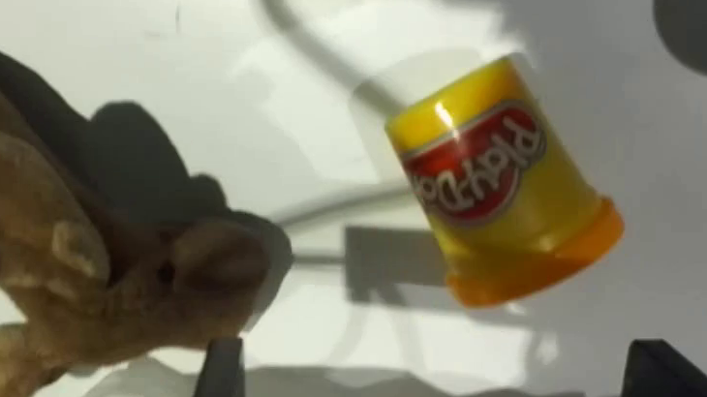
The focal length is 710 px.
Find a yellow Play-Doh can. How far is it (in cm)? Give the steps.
Location: (525, 224)
Opposite edges: (444, 88), (552, 284)
Apparent size = √((552 − 444)² + (284 − 88)²) = 224 px
Real size ≈ 5.8 cm
Distance from the camera = focal length × real size ÷ apparent size = 710 × 5.8 ÷ 224 = 18.4 cm
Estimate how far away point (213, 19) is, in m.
0.22
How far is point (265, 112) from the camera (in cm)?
22.6
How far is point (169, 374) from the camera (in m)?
0.28
